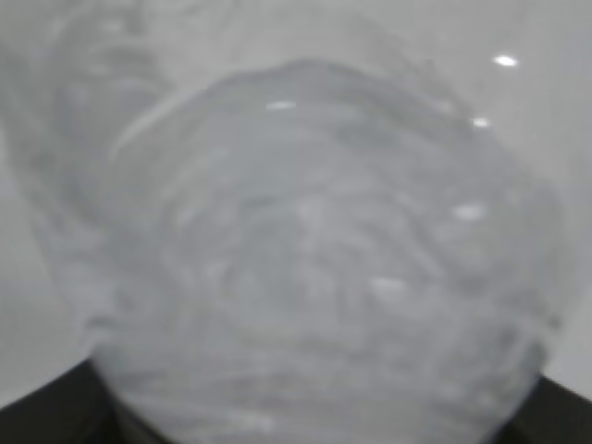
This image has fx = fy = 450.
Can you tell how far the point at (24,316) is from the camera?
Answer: Approx. 27.8 cm
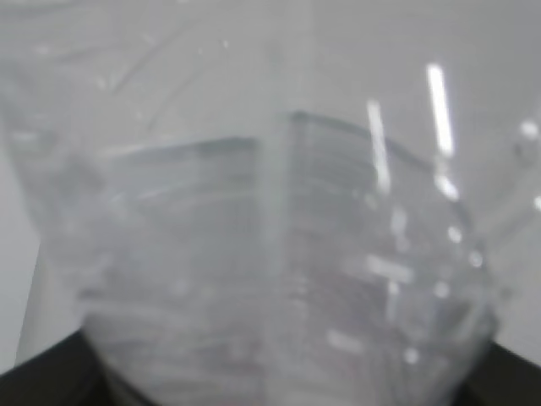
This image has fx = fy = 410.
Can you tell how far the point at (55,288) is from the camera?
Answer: Approx. 44.2 cm
